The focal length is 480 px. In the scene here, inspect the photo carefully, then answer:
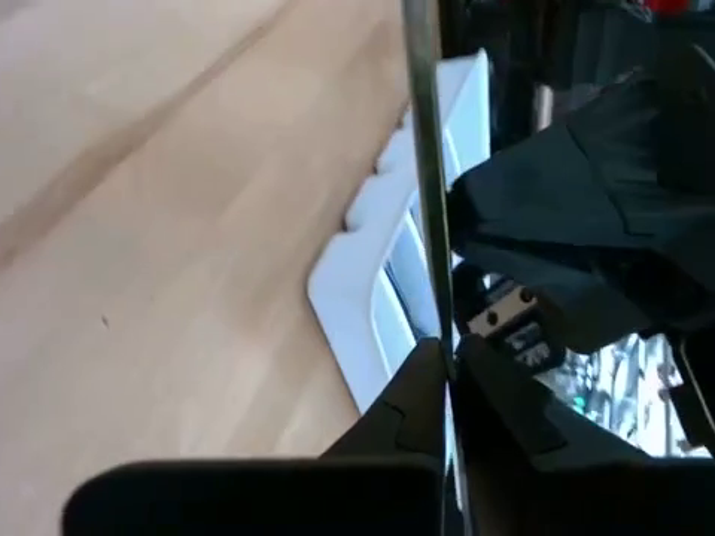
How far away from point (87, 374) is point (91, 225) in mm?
48

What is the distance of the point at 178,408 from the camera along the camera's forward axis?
0.670ft

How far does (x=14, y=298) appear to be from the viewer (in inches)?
5.44

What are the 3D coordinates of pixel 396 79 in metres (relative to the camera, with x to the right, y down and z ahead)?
(0.032, -0.150, 0.383)

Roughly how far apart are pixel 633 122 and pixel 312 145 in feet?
0.598

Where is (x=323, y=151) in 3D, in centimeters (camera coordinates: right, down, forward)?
(-1.9, -6.9, 28.8)

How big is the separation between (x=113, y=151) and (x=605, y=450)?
16.0 cm

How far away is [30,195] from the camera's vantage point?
0.138 metres

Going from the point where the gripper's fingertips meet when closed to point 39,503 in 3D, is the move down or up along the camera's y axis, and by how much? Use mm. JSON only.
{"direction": "down", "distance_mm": 53}

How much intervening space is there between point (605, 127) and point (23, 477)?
7.65 inches

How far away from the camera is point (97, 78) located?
0.150 m

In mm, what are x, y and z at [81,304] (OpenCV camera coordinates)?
(-86, 12, 157)

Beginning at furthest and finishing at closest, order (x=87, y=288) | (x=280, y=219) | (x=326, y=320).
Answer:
(x=326, y=320) > (x=280, y=219) > (x=87, y=288)

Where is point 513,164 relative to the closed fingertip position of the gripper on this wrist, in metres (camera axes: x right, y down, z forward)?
(0.020, -0.046, 0.012)

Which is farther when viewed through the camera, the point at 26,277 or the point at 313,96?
the point at 313,96

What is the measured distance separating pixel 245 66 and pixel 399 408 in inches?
7.35

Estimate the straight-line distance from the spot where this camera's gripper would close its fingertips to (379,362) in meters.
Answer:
0.203

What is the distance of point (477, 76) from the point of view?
409 millimetres

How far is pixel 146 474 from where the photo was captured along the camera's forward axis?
0.116 ft

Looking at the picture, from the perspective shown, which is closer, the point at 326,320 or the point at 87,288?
the point at 87,288

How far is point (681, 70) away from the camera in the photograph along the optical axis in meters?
0.119

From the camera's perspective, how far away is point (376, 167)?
0.366 meters

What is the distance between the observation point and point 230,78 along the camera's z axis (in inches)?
8.03

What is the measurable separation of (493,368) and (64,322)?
0.132 m

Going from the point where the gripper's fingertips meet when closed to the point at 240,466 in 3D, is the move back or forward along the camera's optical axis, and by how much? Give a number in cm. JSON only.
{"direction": "back", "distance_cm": 7.3}

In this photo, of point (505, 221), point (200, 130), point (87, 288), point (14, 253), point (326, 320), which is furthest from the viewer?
point (326, 320)

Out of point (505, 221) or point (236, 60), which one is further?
point (236, 60)
